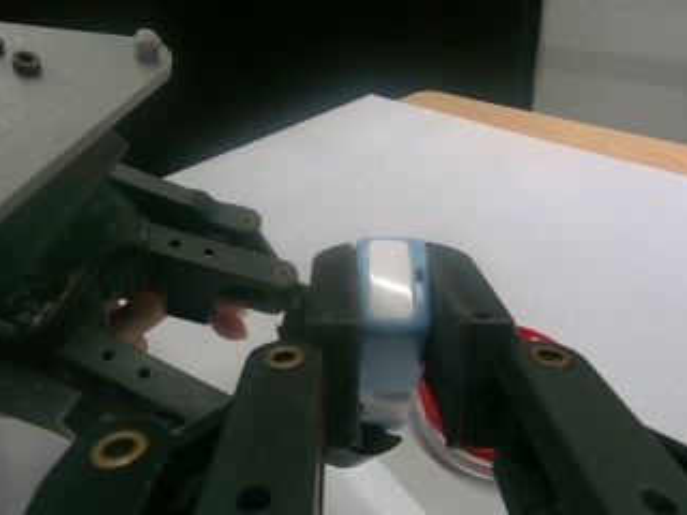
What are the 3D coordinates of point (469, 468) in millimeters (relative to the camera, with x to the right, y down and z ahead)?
(54, 91, 199)

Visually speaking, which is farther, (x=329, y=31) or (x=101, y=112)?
(x=329, y=31)

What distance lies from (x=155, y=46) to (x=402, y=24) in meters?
0.994

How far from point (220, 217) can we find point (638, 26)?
1642mm

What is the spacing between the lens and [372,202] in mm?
390

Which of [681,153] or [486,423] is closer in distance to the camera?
[486,423]

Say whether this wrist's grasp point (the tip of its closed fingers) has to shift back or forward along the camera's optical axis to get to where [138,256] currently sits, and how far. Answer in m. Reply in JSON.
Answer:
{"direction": "forward", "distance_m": 0.023}

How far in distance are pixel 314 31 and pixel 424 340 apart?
32.74 inches

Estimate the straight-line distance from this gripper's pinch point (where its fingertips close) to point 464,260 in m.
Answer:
0.024

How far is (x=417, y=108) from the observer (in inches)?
21.59

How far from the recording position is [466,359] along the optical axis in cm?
7.4

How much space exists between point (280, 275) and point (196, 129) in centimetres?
60.3

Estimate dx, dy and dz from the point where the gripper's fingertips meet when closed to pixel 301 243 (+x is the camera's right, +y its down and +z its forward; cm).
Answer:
(-4.1, -1.7, 24.4)

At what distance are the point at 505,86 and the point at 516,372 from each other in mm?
1473

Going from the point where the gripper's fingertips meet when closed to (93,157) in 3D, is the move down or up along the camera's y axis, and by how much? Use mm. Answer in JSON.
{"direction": "up", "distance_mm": 28}

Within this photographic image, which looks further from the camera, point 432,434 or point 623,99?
point 623,99

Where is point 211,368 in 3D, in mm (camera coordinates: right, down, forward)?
(-75, 63, 267)

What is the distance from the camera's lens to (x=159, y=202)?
0.144 meters

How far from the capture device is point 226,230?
0.488 ft

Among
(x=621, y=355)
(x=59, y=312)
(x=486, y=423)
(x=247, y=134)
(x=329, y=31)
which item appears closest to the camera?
(x=486, y=423)

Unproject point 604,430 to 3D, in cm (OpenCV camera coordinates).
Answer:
(3.1, 2.1, 5.5)

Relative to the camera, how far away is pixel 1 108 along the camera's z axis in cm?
8.1

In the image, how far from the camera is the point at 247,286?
5.67 inches

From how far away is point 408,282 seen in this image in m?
0.091

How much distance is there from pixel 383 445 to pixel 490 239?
235 mm

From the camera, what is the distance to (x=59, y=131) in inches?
3.26

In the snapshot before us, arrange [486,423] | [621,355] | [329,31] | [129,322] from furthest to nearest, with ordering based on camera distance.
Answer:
[329,31], [621,355], [129,322], [486,423]
